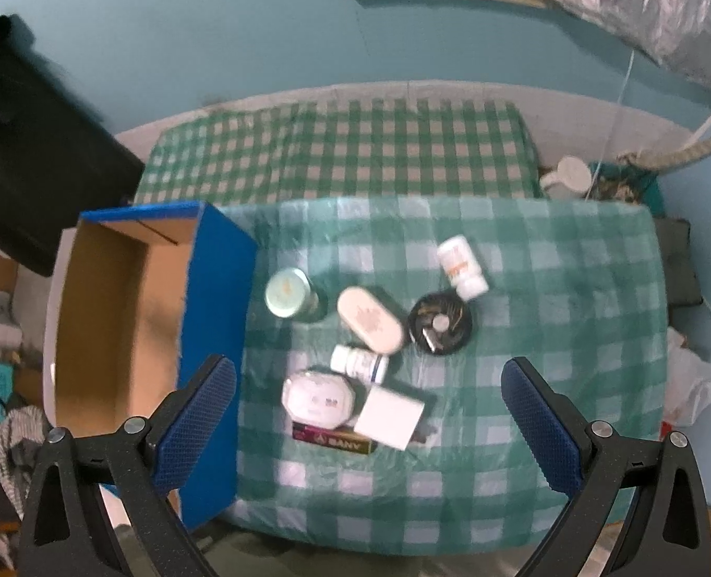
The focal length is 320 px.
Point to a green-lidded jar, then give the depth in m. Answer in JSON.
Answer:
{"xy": [289, 293], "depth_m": 0.268}

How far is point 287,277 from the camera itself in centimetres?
27.2

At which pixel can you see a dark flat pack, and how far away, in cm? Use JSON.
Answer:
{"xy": [335, 439], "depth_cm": 28.3}

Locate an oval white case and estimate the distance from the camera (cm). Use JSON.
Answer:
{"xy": [369, 319], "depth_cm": 29.0}

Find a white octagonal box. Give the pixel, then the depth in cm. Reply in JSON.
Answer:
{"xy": [320, 397], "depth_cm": 28.7}

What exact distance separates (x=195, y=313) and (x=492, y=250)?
0.286 metres

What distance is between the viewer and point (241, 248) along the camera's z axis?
1.036 feet

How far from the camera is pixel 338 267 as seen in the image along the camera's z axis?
0.332 metres

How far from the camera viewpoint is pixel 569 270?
0.938ft

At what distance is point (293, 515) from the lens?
11.13 inches

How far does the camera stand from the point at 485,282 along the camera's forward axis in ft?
0.992

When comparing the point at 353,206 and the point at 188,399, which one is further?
the point at 353,206

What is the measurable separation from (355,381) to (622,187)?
119.1 cm

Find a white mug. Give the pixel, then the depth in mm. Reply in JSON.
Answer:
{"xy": [570, 176], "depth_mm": 738}

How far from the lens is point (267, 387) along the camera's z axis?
31.8 centimetres

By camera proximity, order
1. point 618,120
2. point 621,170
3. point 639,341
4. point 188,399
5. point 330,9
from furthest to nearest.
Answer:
point 621,170, point 618,120, point 330,9, point 639,341, point 188,399

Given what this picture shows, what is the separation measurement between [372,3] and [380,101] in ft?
0.960

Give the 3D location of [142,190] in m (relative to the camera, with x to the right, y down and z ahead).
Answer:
(-0.700, -0.306, 0.845)

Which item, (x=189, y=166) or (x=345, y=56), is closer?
(x=345, y=56)

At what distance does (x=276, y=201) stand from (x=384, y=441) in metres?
0.622

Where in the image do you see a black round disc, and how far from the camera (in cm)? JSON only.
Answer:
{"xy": [440, 322], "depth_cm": 27.6}

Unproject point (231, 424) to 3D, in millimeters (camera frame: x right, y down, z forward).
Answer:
(-131, 144, 300)

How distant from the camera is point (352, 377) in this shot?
0.306m
